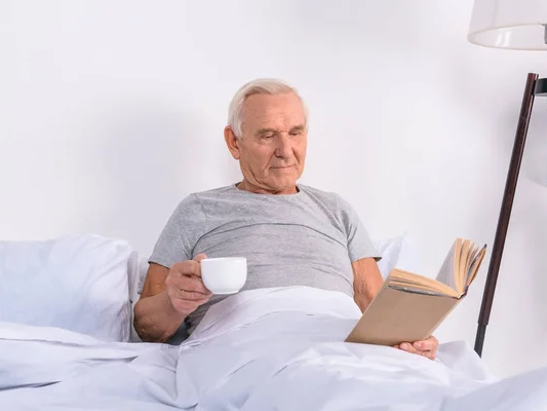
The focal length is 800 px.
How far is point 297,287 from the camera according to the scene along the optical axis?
6.28 feet

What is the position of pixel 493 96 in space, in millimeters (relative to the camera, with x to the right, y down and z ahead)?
(782, -389, 2840)

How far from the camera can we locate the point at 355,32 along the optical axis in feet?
8.88

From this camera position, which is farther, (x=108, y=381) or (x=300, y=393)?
(x=108, y=381)

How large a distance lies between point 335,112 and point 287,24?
33cm

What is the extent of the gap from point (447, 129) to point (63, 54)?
1.32 m

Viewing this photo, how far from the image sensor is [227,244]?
2.10 meters

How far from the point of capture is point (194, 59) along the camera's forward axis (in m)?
2.54

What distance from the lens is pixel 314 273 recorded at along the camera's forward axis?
6.71 ft

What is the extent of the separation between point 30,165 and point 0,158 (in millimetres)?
88

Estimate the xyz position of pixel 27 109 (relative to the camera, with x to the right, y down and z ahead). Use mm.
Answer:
(-742, -289, 2396)

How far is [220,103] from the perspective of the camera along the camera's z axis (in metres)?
2.58

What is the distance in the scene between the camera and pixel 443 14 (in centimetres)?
279

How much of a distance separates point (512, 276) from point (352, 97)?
876 millimetres

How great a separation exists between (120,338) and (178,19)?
105cm

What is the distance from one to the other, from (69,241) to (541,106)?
174 centimetres

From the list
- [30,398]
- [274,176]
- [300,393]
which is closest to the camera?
[300,393]

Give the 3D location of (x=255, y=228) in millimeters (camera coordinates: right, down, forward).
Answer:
(-49, 61, 2105)

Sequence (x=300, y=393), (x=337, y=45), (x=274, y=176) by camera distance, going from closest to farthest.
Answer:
(x=300, y=393) < (x=274, y=176) < (x=337, y=45)

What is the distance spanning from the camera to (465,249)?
5.16 feet

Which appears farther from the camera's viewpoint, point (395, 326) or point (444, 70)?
point (444, 70)

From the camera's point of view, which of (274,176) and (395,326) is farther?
(274,176)

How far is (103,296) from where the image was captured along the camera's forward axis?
202 cm
